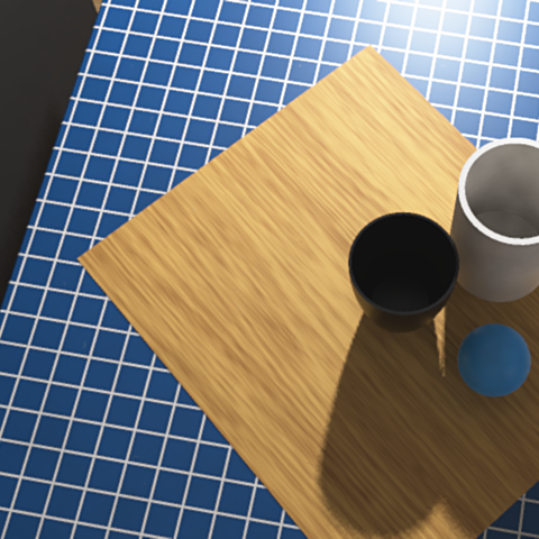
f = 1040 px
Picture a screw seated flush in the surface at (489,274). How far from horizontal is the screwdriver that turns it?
0°.
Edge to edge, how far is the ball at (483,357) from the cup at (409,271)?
0.028 metres.
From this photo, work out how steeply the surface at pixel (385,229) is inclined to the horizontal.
86°.
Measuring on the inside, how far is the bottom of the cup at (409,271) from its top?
0.088 metres.
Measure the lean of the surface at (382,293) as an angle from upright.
90°.
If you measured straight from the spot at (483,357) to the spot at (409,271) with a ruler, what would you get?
0.111 metres.
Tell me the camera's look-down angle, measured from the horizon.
67°.
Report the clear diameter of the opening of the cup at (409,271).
0.078 metres.
